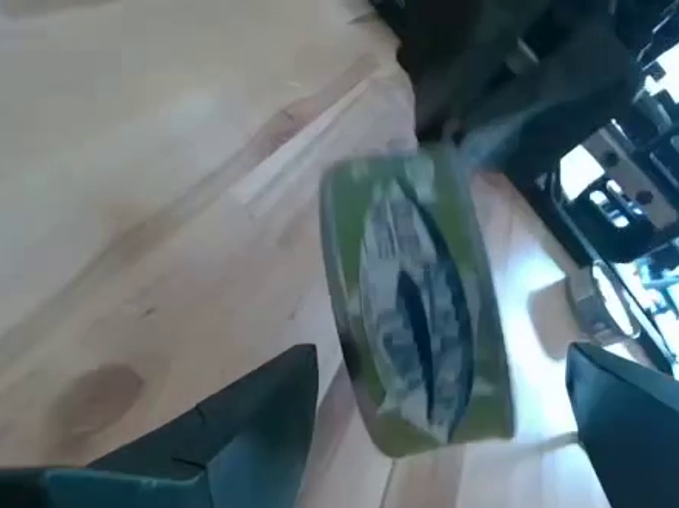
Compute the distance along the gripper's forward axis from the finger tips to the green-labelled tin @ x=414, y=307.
6 mm

